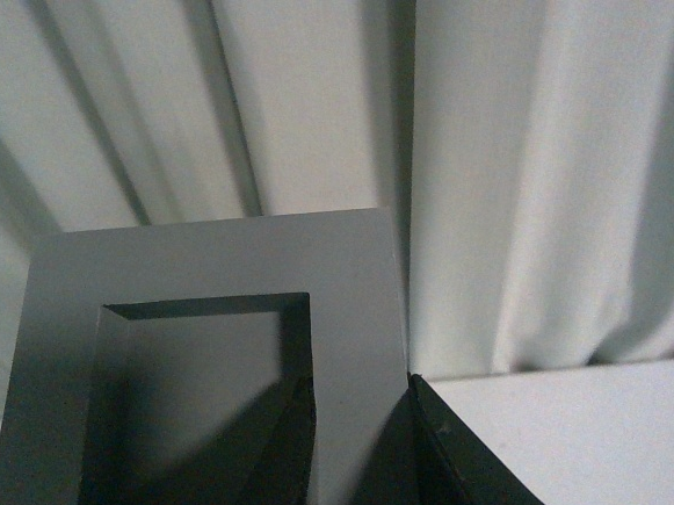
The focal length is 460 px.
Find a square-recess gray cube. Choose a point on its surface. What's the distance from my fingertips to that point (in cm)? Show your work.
Where the fingertips would meet: at (339, 388), depth ≈ 10.0 cm
Square-recess gray cube: at (175, 343), depth ≈ 11.4 cm
Ahead = object depth − fingertip depth = 11.4 − 10.0 = 1.4 cm
Right of the fingertips ≈ -3.9 cm
Down from the fingertips ≈ -0.8 cm
Total distance = √(ahead² + right² + down²) = √(1.4² + (-3.9)² + (-0.8)²) = 4.2 cm
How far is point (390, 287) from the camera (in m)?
0.102
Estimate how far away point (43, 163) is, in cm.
32.9
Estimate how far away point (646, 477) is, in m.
0.403
